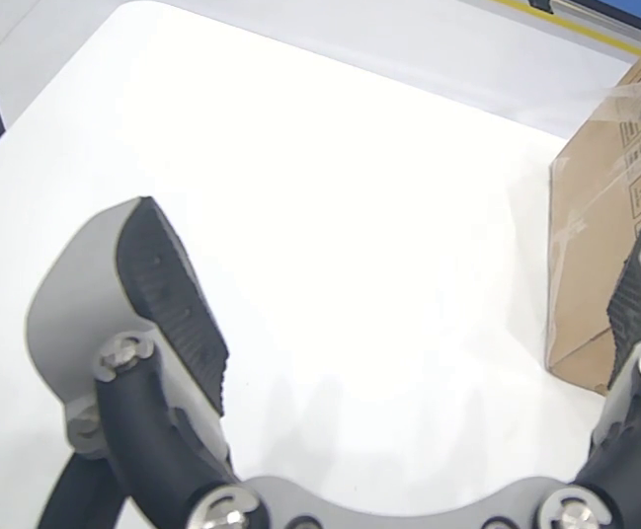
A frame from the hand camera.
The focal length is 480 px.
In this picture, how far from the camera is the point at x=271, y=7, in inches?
58.9 in
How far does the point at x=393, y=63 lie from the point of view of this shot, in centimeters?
150.5 cm
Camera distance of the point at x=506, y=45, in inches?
69.6 in
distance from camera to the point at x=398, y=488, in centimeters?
27.2 cm
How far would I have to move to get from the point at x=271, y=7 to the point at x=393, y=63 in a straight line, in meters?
0.442 m
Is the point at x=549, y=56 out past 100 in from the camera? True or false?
false
